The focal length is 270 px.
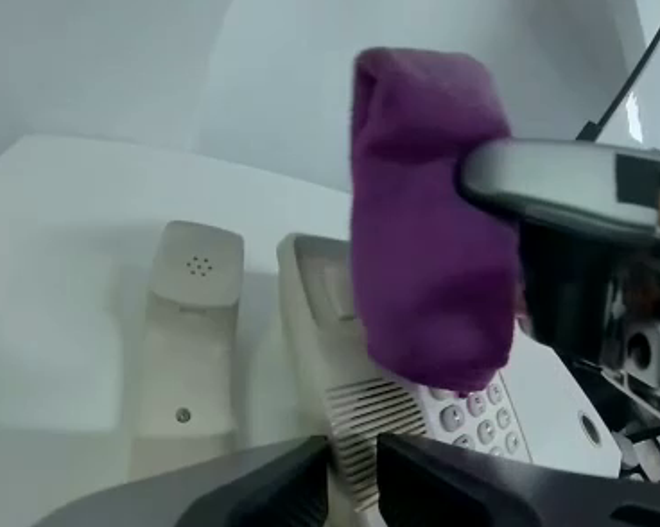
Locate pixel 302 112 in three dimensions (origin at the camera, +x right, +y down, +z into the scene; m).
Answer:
(-0.042, -0.222, 0.378)

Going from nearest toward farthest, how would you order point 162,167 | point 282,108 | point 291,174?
point 162,167
point 282,108
point 291,174

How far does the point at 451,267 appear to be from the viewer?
0.378 feet

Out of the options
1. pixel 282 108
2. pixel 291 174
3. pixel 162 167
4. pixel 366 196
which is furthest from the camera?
pixel 291 174

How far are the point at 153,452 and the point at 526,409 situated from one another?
0.342 metres

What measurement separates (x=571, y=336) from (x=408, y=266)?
0.107 m

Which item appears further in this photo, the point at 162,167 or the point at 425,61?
the point at 162,167

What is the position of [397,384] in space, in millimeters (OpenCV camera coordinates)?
(32, 58, 118)

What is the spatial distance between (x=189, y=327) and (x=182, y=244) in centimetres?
4.5

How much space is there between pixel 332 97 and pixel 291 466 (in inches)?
17.19

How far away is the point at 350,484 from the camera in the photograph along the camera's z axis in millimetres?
80

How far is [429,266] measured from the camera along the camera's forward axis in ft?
0.385

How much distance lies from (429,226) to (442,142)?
40mm

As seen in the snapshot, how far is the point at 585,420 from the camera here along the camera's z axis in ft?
0.860

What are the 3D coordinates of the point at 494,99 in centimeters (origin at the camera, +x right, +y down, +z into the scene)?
(7.7, -8.3, 11.1)

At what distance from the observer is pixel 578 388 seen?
0.326 m

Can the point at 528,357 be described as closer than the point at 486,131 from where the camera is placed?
No

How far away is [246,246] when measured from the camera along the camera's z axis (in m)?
0.250

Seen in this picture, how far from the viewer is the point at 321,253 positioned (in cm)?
15.7

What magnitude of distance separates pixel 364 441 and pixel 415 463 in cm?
4.6

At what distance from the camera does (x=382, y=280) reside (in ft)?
0.401

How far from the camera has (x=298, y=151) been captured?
0.418 metres

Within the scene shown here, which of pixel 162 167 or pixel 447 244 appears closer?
pixel 447 244
